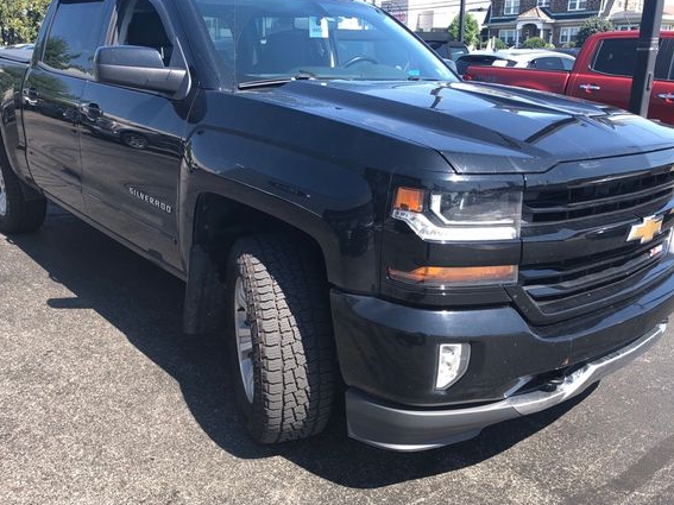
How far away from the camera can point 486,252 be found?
6.91ft

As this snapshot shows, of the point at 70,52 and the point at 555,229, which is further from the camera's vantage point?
the point at 70,52

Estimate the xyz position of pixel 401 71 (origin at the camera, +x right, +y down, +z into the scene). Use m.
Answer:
(0.35, -0.99, 3.73)

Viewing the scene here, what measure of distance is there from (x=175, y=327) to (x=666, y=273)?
8.72 ft

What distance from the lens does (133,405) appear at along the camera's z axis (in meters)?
3.17

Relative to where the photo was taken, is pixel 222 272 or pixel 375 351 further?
pixel 222 272

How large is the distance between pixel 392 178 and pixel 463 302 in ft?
1.45

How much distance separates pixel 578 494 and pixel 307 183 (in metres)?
1.56

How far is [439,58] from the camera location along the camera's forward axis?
13.8 feet

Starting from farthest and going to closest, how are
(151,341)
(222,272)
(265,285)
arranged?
1. (151,341)
2. (222,272)
3. (265,285)

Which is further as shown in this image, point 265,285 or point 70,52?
point 70,52

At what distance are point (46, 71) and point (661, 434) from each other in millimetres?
4243

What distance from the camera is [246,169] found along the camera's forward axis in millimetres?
2634

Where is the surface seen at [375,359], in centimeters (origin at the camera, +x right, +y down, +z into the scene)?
(12, 34, 218)

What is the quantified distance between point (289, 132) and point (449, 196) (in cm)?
73

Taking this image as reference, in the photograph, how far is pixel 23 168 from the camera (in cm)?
506

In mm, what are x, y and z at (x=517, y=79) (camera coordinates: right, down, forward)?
(2352, -2260, 8904)

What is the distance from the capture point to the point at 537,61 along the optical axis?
13050mm

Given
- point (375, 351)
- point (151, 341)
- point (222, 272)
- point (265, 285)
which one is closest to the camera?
point (375, 351)

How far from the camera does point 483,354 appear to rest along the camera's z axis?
7.02 ft

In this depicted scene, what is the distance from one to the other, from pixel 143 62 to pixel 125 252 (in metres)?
2.80

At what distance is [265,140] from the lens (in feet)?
8.53

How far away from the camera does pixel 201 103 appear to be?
2980 mm
